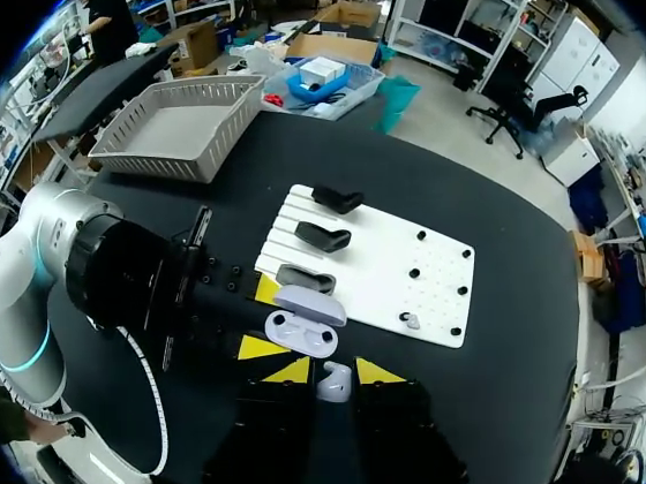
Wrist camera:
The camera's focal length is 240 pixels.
Between the spot at pixel 264,80 and the open case at 303,334, the object deeper in the scene is the spot at pixel 264,80.
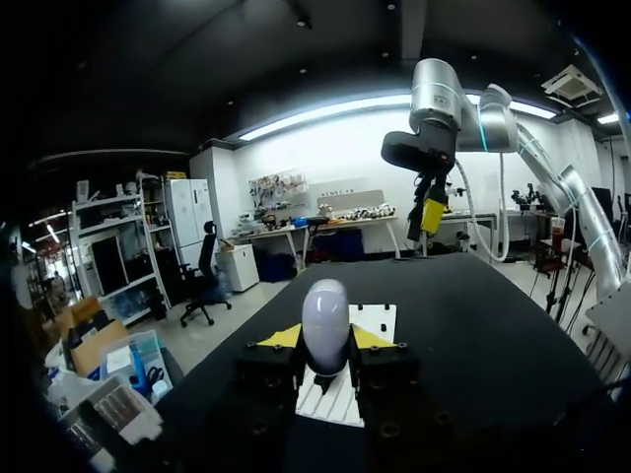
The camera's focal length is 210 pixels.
Between the case at 325,326 and the spot at pixel 213,315, the object deeper in the scene is the spot at pixel 213,315.
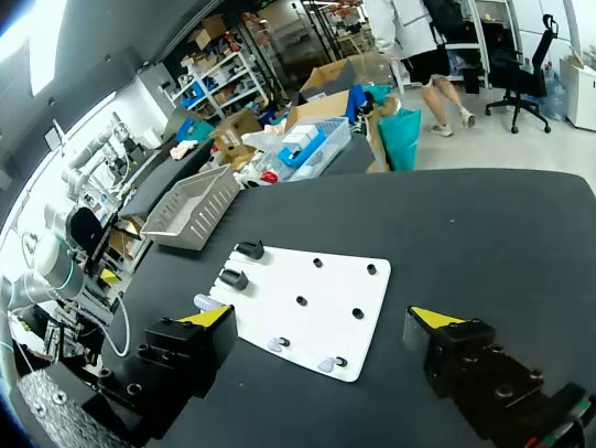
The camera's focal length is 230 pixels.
Between the board at 327,279 and the spot at pixel 486,63, the object deeper in the scene is the spot at pixel 486,63.
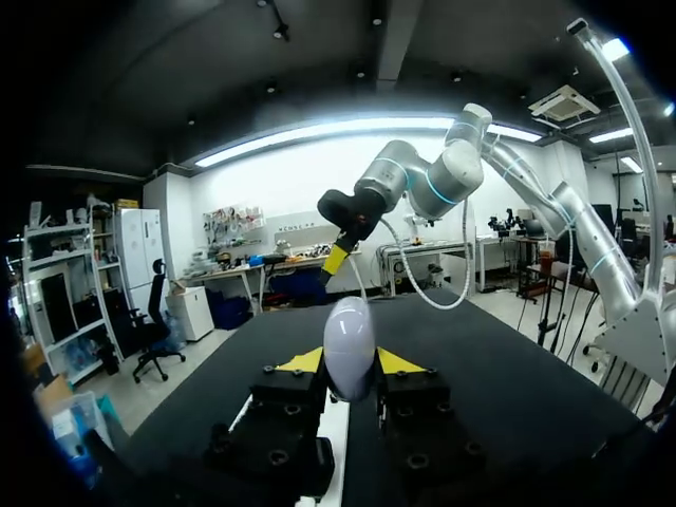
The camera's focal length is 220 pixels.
Between the case at 349,342 and the spot at pixel 235,109, the object deeper in the scene is the spot at pixel 235,109.
